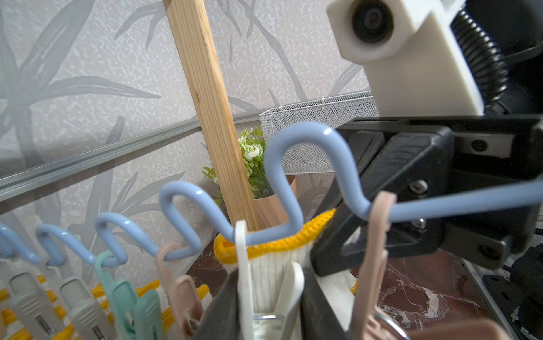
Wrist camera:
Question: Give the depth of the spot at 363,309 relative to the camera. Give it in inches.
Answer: 3 in

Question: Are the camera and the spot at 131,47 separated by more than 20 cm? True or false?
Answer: true

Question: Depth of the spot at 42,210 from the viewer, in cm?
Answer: 35 cm

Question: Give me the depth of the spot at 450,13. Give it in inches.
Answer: 3 in

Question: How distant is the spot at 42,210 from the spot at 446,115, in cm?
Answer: 57 cm

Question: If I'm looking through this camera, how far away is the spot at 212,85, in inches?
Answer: 10 in

